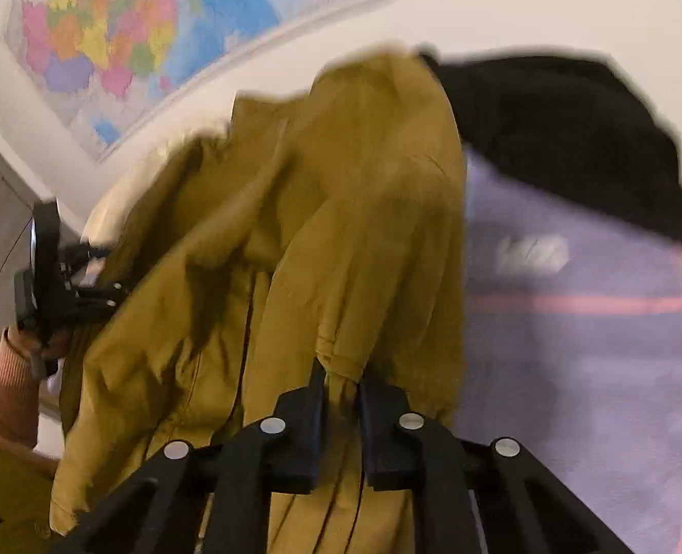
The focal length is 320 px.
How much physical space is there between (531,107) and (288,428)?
235mm

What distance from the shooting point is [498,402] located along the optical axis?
126 millimetres

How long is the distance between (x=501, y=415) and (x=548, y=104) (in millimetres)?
203

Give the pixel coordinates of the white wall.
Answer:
(515,5)

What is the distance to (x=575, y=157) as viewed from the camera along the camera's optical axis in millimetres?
154

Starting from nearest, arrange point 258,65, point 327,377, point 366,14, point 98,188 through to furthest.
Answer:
1. point 327,377
2. point 366,14
3. point 258,65
4. point 98,188

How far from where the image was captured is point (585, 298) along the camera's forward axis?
0.431 ft

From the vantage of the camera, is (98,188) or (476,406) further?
(98,188)

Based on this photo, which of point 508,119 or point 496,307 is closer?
point 496,307

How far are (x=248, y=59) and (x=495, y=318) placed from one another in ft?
1.393

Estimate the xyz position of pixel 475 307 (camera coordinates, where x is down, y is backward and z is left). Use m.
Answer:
(0.016, -0.158, -0.072)

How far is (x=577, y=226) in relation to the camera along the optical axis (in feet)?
0.498

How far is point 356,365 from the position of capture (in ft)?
0.318

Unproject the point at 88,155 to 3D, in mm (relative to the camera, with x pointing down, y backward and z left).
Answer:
(-356, -644, 727)

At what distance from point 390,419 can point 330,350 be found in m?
0.030

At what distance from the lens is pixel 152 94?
0.422m

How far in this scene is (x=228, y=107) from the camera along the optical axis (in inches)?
16.84

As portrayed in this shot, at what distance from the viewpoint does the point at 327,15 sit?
26.7 cm
